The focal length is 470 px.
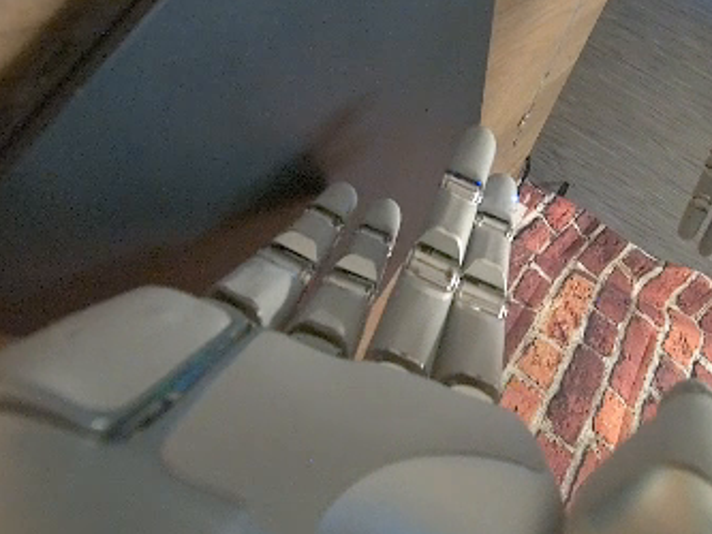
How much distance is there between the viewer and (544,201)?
105.0cm

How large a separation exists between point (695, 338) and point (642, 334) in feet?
0.443

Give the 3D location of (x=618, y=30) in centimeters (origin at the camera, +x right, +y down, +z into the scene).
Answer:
(102.0, -84.7, 168.8)

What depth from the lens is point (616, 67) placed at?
1.716m

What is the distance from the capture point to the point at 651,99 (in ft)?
5.512

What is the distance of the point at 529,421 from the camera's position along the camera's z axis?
0.692m

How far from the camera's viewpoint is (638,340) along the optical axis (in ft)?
2.760

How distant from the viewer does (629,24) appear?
1.670 metres

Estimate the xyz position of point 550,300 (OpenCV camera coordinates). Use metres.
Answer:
(0.375, 0.059, 0.865)

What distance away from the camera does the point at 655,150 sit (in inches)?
67.34

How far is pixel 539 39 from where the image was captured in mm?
412

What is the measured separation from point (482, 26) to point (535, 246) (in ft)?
2.727

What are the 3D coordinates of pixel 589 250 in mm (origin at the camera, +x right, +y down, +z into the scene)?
(517, -33, 983)

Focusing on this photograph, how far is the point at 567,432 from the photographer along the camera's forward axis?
0.691 m
